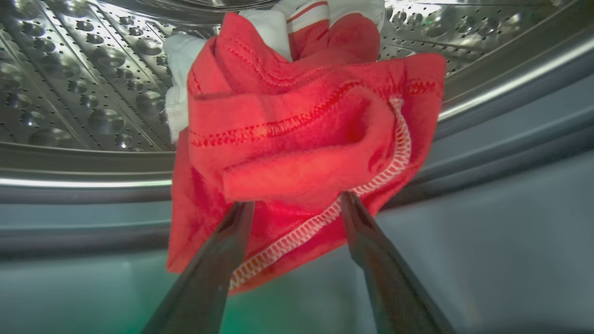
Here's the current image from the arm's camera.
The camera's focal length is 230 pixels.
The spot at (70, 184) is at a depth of 12.1 centimetres.
